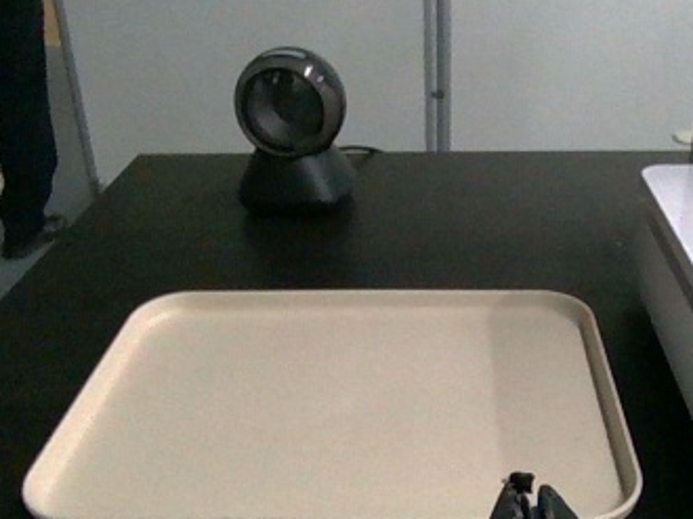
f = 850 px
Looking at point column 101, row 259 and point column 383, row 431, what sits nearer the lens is point column 383, row 431.
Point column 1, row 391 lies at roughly 526 mm from the camera.
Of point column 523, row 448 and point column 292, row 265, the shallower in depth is point column 523, row 448.
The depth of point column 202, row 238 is 710 mm.
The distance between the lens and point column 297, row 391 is 501 mm.
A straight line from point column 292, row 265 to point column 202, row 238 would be 95 mm long.
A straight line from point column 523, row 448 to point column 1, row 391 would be 311 mm long.
